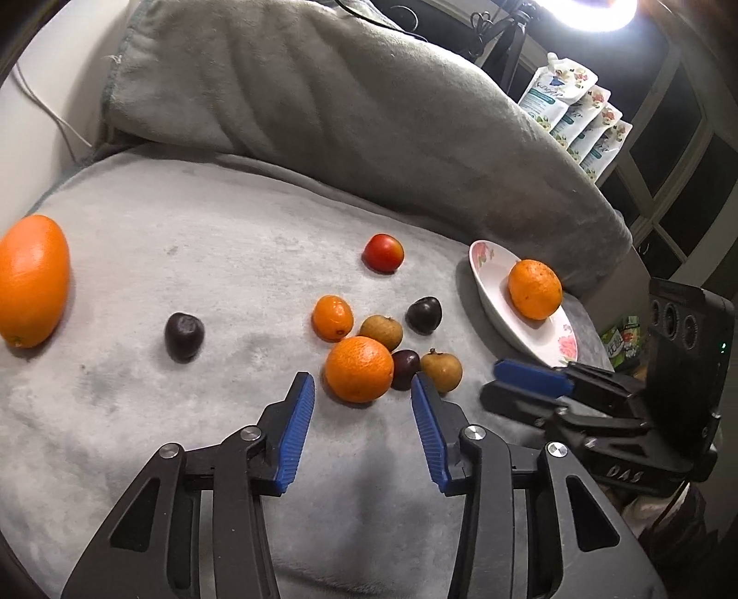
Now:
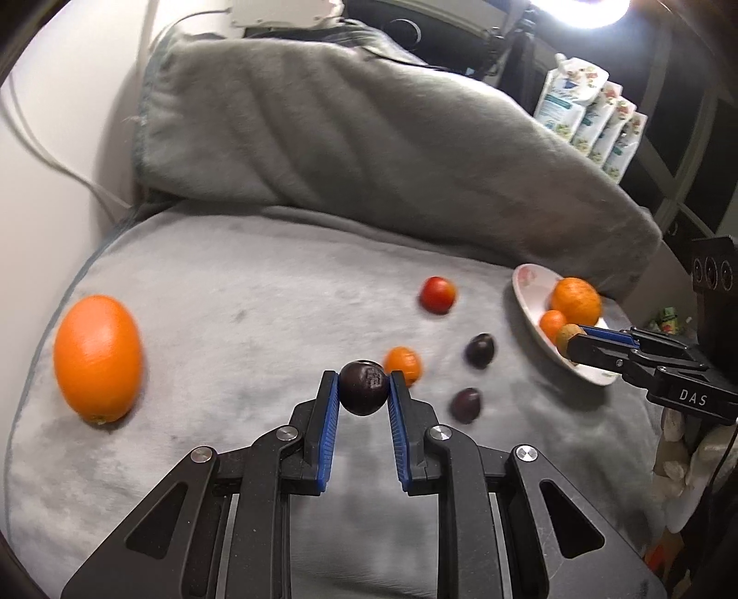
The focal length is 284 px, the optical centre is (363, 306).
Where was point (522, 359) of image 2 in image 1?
[471, 332]
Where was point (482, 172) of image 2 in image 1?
[447, 138]
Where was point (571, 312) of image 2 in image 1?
[530, 293]
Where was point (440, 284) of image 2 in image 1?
[387, 242]
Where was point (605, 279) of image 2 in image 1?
[570, 274]
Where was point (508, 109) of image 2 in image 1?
[483, 82]
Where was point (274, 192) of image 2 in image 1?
[232, 140]
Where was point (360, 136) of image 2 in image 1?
[325, 89]
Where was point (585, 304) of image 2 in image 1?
[545, 286]
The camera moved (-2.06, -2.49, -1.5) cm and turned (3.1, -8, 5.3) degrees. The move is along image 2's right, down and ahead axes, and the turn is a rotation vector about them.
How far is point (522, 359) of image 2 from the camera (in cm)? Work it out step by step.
In image 1: (471, 332)
Lens distortion: too large to triangulate
Estimated depth ≈ 23.9 cm
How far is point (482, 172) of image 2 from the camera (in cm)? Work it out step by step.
In image 1: (447, 138)
Lens distortion: too large to triangulate
Estimated depth ≈ 24.8 cm
